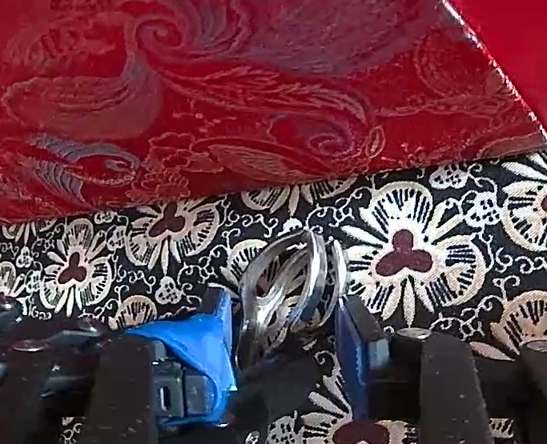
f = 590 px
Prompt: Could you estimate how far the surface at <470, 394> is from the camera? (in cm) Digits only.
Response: 7.4

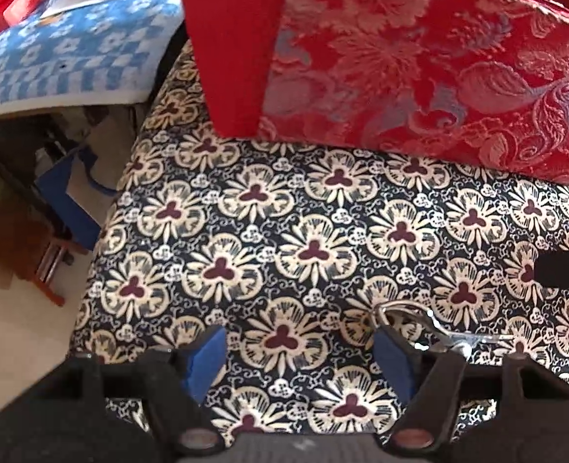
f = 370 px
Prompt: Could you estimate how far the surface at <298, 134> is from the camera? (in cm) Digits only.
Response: 21.4

